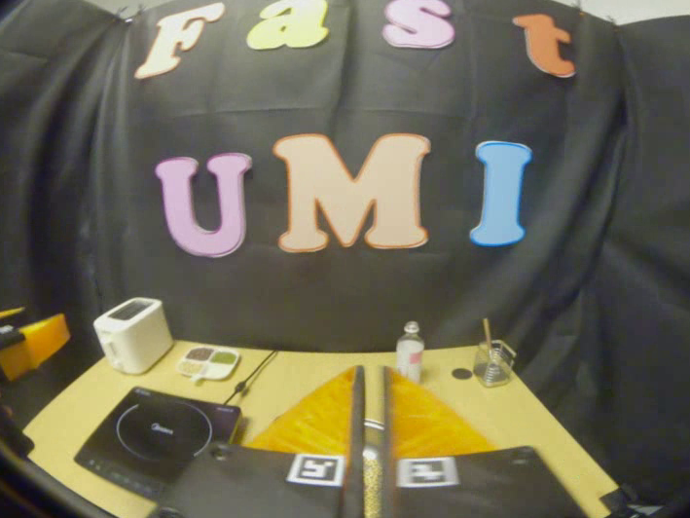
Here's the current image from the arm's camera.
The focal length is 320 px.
What's nearer the camera in this picture, pixel (504, 422) or pixel (465, 164)? Pixel (504, 422), by the look of it.
How far off is pixel (543, 366) from whoever took this picture? It's about 33.3 inches away.
What's the distance from my viewpoint to pixel (408, 76)? 25.5 inches, roughly.
Tell me the distance from the viewpoint to pixel (433, 153). It's roughly 27.6 inches from the lens.
Find the distance between pixel (186, 86) and the camera. Maybe 25.2 inches.
What's the depth to pixel (420, 115)? Maybe 26.5 inches.
